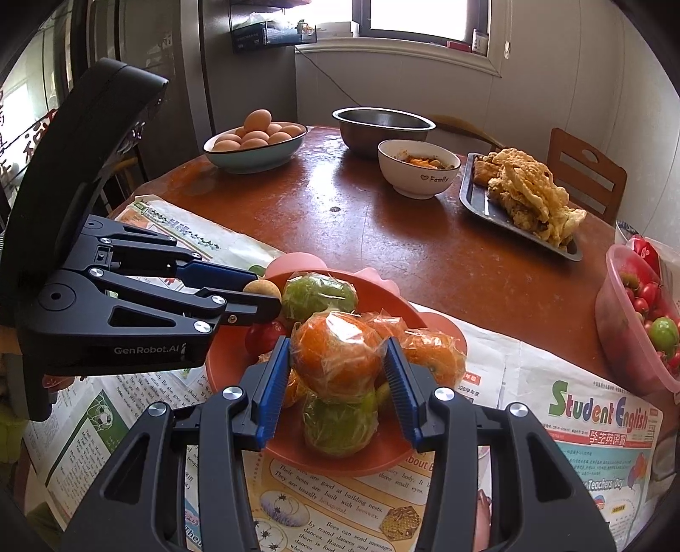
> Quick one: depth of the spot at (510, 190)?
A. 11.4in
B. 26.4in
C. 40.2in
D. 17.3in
A
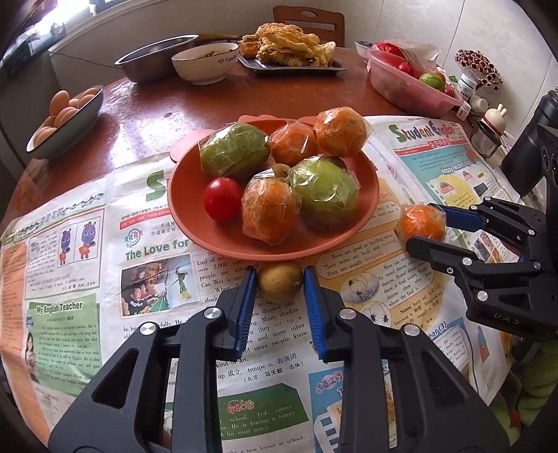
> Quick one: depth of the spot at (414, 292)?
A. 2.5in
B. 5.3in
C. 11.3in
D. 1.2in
B
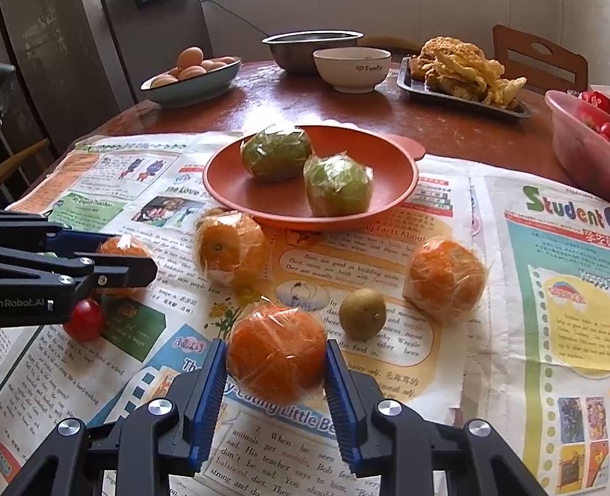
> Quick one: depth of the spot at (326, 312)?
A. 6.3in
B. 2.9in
A
